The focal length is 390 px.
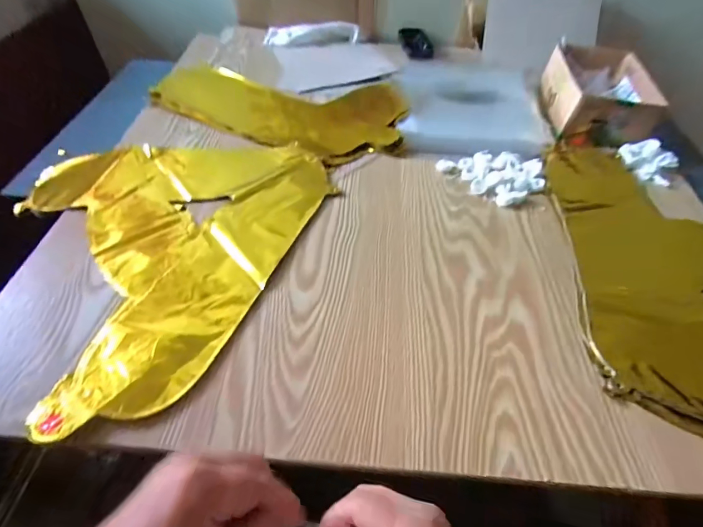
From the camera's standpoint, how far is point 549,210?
50.4cm

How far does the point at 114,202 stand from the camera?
0.482 metres

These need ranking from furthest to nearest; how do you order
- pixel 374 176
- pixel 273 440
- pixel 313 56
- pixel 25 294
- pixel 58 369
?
pixel 313 56, pixel 374 176, pixel 25 294, pixel 58 369, pixel 273 440

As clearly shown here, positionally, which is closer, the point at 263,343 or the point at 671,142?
the point at 263,343

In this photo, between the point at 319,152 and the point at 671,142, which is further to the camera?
the point at 671,142

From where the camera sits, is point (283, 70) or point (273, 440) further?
point (283, 70)

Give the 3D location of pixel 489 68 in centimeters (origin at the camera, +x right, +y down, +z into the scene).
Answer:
(26.4, -37.3, 75.1)

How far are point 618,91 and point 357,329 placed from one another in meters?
0.621

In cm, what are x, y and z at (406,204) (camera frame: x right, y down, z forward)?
(7.1, -7.6, 50.6)

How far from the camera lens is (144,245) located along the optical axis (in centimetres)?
44.0

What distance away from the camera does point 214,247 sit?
0.441m

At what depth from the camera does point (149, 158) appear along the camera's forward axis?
54.2 centimetres

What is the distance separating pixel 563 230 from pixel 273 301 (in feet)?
1.163

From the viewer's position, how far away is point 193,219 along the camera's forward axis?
1.555 feet

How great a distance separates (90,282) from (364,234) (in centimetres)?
29.6

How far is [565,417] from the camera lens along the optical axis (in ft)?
1.094

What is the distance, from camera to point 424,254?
449mm

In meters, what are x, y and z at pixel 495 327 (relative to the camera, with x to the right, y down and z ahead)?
(0.142, 0.063, 0.389)

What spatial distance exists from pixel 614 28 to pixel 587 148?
0.370m

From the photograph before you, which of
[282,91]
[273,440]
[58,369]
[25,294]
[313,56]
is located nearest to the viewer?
[273,440]

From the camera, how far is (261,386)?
341 mm

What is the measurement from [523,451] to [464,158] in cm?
38.8

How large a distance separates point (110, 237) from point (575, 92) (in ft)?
2.168
